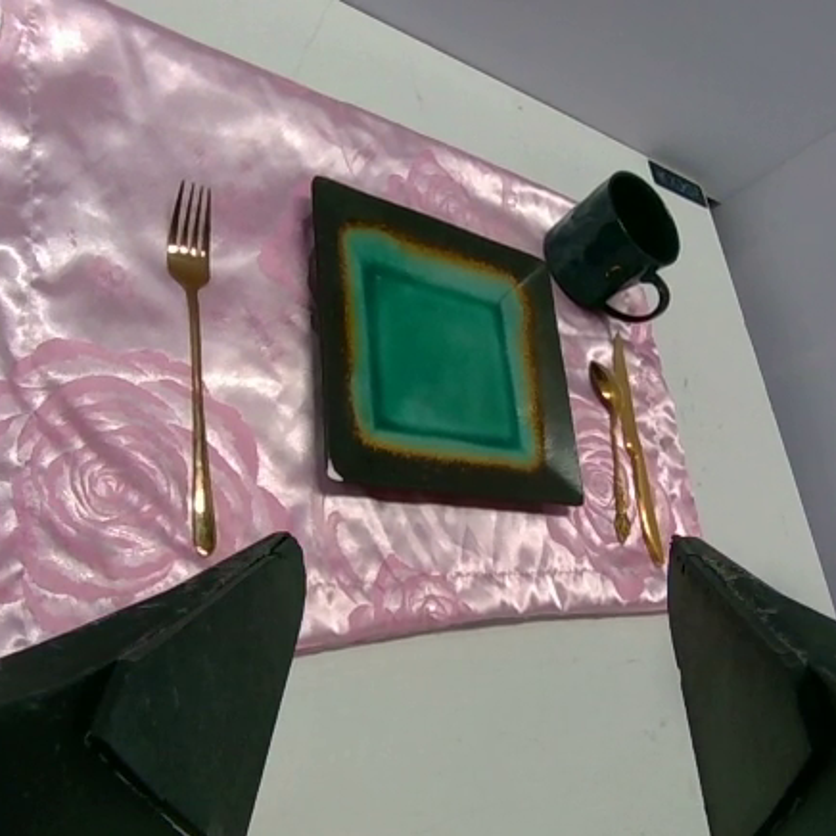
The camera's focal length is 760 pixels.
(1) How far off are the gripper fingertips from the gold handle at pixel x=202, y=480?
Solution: Around 286 mm.
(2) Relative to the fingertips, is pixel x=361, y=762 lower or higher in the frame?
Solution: Lower.
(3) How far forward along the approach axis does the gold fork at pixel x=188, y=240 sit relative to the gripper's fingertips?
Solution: Around 290 mm.
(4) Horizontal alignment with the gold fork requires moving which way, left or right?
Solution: Left.
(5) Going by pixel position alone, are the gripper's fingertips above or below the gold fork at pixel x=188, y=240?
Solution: Below.
